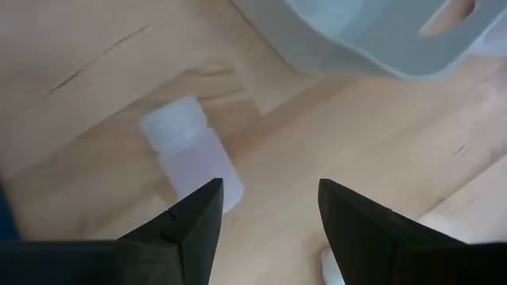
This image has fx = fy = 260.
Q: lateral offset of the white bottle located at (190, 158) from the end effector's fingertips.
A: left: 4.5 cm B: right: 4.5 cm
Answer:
A: left: 4.5 cm
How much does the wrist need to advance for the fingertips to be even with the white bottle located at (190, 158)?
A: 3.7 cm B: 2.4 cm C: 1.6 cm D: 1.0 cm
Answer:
A: 3.7 cm
